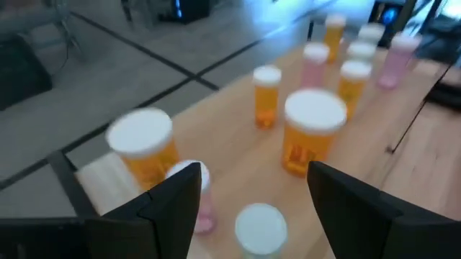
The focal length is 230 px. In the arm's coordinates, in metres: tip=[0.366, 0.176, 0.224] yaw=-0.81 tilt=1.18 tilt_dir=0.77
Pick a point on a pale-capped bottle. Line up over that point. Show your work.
Pale-capped bottle: at (260, 226)
Going straight down, the gripper lands at: (252, 204)
Gap right in the image ≈ 0.003 m
Gap up in the image ≈ -0.013 m
Image right, in the arm's axes = (cos(yaw), sin(yaw)) = (cos(-0.81), sin(-0.81)) = (0.689, -0.724)
Image up, in the arm's axes = (-sin(yaw), cos(yaw)) = (0.724, 0.689)
Move = gap right × image right + gap up × image up = 0.003 × (0.689, -0.724) + (-0.013) × (0.724, 0.689) = (-0.007, -0.011) m
Target = tip + move = (0.366, 0.176) + (-0.007, -0.011) = (0.359, 0.165) m
Distance to move = √((-0.007)² + (-0.011)²) = 0.013 m
Lined up to begin with (within 0.02 m)? 0.013 < 0.02, so yes
